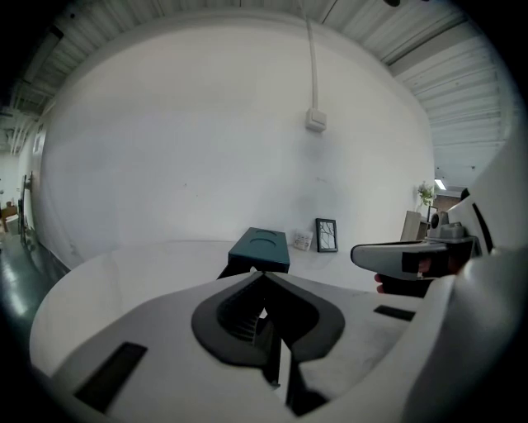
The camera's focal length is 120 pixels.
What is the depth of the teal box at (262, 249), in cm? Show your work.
Physical size: about 14.5 cm
Edges: (234, 245), (288, 254)
Apparent size = sqrt((288 - 234)^2 + (254 - 245)^2) = 55 px
Distance = focal length * physical size / apparent size = 120 * 14.5 / 55 = 31.6 cm
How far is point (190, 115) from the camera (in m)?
0.386
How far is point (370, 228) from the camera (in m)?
0.615
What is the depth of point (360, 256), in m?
0.120
